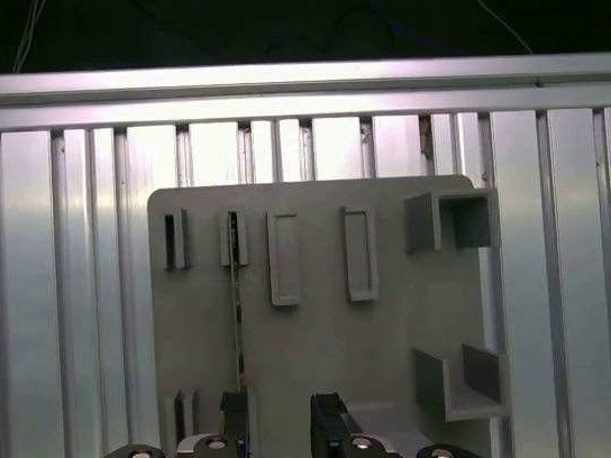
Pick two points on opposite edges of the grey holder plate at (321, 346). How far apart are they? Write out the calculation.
Actual size ≈ 20.5 cm
Edges: (156, 350), (482, 334)
Size in pixels = √((482 − 156)² + (350 − 334)²) = 326 px
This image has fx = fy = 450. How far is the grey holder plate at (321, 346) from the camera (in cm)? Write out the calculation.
Distance from the camera = focal length × actual size ÷ size in pixels = 450 × 20.5 ÷ 326 = 28.3 cm
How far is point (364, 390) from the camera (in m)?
0.28
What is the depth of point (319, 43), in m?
1.13
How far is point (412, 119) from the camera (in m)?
0.29
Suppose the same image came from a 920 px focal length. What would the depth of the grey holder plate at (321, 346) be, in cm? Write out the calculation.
Distance from the camera = focal length × actual size ÷ size in pixels = 920 × 20.5 ÷ 326 = 57.9 cm
